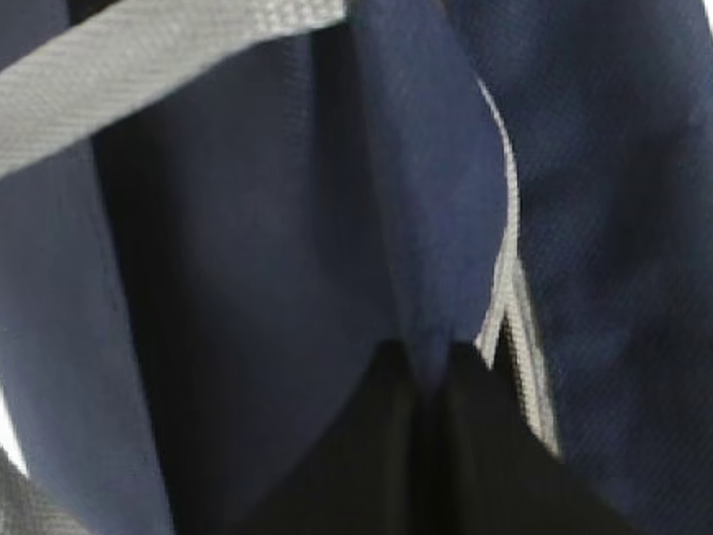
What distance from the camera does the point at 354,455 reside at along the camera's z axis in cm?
8.8

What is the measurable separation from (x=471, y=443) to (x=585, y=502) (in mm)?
15

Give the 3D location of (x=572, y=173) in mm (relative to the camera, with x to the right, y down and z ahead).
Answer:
(35, -15, 129)

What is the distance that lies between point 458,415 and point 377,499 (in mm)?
20

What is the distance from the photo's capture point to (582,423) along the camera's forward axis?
140 millimetres

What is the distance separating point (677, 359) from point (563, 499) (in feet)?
0.203

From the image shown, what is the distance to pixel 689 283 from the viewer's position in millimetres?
127

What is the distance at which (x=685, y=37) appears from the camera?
0.390 ft

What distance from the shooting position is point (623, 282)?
0.132 m

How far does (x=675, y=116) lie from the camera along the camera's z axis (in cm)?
12.2

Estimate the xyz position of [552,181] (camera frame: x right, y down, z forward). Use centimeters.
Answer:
(3.2, -1.4, 13.0)

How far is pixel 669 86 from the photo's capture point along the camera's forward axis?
12.0 cm

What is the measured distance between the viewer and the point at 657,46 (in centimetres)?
11.9

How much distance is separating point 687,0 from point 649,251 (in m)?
0.039

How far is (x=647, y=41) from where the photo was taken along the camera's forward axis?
4.70 inches

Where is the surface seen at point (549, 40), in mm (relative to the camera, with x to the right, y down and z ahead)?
(30, -35, 123)

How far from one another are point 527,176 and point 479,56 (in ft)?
0.070
